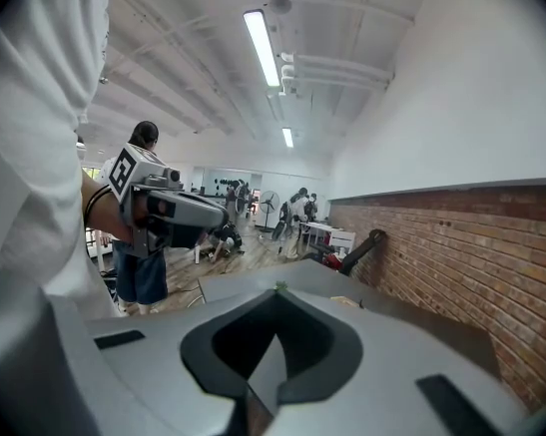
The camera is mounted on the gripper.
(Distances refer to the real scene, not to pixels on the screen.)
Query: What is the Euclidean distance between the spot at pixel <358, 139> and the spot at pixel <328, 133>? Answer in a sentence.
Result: A straight line from the spot at pixel <358, 139> to the spot at pixel <328, 133> would be 5.0 ft long.
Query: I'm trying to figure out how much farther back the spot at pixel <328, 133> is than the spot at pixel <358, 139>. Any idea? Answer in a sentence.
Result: The depth of the spot at pixel <328, 133> minus the depth of the spot at pixel <358, 139> comes out to 4.1 ft.
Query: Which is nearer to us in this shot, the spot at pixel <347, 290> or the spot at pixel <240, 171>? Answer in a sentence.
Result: Of the spot at pixel <347, 290> and the spot at pixel <240, 171>, the one in front from the camera's view is the spot at pixel <347, 290>.
